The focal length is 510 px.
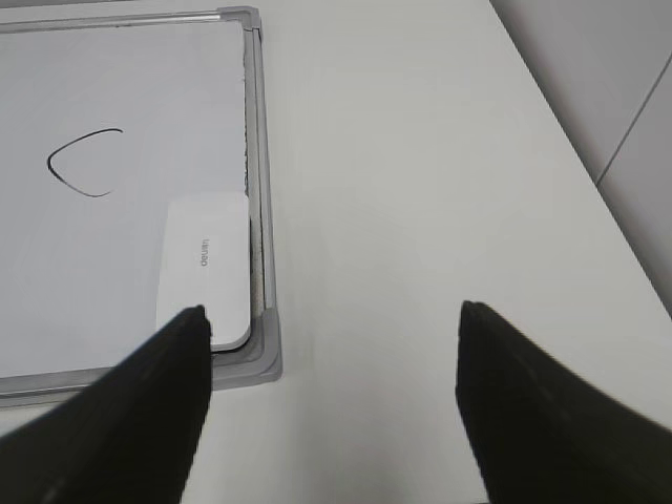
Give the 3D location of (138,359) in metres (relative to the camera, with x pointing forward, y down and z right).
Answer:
(0.092, 0.022, -0.035)

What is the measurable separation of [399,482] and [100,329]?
0.224 meters

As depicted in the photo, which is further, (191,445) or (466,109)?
(466,109)

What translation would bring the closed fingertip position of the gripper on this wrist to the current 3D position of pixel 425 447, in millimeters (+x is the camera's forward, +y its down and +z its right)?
(203, 109, 56)

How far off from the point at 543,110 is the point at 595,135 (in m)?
0.067

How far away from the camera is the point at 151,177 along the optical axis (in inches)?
17.62

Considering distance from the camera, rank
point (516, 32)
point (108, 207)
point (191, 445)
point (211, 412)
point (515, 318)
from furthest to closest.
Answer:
point (516, 32)
point (108, 207)
point (515, 318)
point (211, 412)
point (191, 445)

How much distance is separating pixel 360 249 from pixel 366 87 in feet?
0.678

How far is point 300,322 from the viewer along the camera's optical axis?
37.5 centimetres

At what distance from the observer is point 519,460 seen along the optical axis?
0.294 ft

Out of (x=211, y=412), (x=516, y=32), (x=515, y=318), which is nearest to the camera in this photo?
(x=211, y=412)

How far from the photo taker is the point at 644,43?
0.395 m

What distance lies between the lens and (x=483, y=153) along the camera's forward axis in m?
0.481

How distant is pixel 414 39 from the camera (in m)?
0.590

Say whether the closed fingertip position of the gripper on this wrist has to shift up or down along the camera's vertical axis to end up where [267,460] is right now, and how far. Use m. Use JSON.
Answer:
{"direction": "down", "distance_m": 0.115}

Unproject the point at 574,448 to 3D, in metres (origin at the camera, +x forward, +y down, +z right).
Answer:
(0.070, 0.029, 0.032)

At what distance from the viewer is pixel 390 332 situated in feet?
1.217

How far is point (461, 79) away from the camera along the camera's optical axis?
0.547 m

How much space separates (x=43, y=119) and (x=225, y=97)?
0.558ft

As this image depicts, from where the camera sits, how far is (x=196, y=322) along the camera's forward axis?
10.7 centimetres

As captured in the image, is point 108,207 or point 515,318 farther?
point 108,207

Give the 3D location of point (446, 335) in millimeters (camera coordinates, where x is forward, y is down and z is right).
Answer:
(370, 74, 78)

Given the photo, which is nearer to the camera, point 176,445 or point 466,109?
point 176,445

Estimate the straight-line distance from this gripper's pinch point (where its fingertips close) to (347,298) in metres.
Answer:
0.267

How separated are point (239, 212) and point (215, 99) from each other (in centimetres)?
16.8

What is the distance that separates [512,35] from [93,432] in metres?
0.649

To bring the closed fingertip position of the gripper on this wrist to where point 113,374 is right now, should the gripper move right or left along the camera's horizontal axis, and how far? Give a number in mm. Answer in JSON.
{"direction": "left", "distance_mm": 37}
